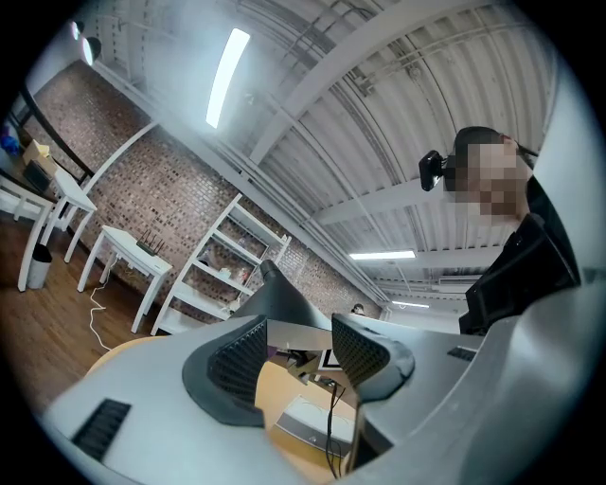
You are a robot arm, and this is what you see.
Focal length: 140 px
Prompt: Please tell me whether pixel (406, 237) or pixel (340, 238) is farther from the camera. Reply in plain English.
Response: Pixel (340, 238) is deeper.

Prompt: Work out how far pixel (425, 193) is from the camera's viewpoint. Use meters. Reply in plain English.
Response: It's roughly 1.31 metres from the lens.

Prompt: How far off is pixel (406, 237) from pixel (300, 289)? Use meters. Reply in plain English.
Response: roughly 2.34 metres

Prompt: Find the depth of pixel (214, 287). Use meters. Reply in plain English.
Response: Somewhere near 1.98 metres.

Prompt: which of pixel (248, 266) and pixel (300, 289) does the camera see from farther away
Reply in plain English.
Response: Farther: pixel (300, 289)

